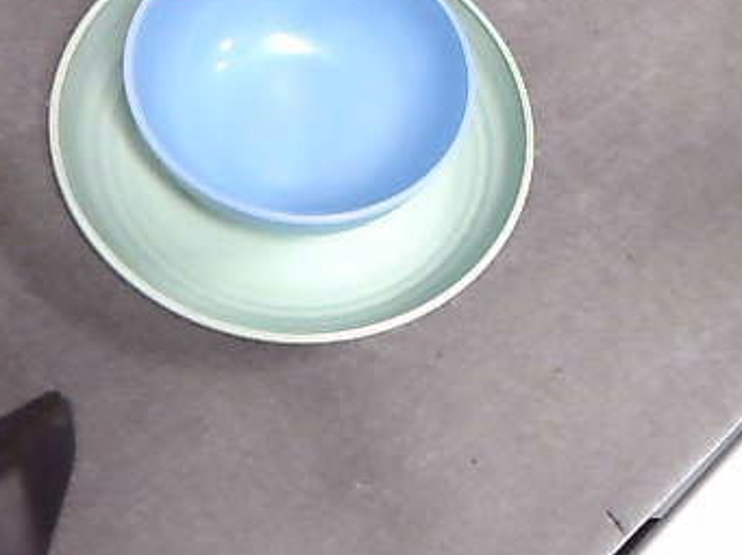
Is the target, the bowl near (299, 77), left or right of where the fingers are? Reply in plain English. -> Left.
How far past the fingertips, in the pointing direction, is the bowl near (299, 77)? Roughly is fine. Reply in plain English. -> It's 33 centimetres.
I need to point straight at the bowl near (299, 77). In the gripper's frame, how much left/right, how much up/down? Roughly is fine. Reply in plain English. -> Move 7 centimetres to the left and 4 centimetres down.
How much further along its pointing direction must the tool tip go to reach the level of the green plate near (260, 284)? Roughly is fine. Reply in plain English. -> Roughly 25 centimetres.
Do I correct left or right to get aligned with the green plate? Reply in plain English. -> Left, no doubt.
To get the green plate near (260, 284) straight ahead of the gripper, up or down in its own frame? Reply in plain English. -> Go down.
